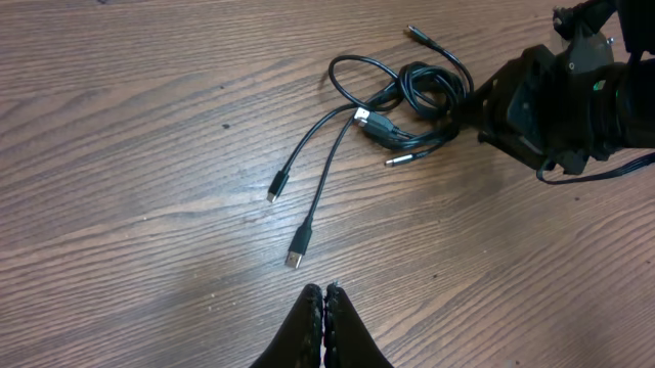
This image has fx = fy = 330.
The camera depth at point (350, 111) is 36 centimeters.
The distance separating point (372, 310) and point (350, 26) is roughly 31 centimeters.
From where the picture was taken, point (350, 26) is about 38 centimeters away.
Of point (177, 301) and point (306, 183), the one nearer the lens is point (177, 301).
Going straight from point (306, 183) to point (533, 195) covers 28 centimeters.
Point (372, 310) has a depth from the camera of 32 centimeters.
